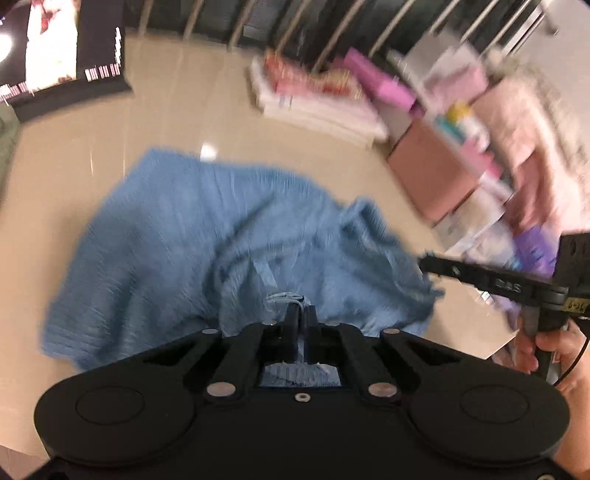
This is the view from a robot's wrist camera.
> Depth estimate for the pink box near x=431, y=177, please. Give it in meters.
0.461 meters
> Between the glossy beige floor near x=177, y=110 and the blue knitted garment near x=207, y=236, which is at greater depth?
the glossy beige floor
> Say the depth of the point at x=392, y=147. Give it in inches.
23.6 inches
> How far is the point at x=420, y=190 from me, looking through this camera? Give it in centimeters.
48.3 centimeters
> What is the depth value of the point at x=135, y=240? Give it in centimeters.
20.6 centimeters
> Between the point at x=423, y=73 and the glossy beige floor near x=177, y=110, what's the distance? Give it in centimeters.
63.5 centimeters
